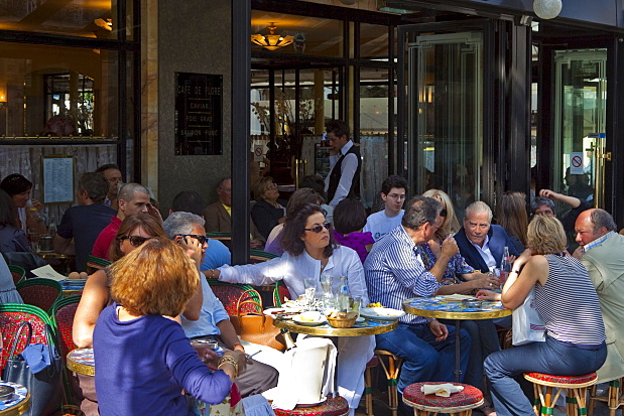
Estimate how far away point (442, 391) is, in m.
4.648
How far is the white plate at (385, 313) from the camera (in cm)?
502.3
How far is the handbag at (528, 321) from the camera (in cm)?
525.0
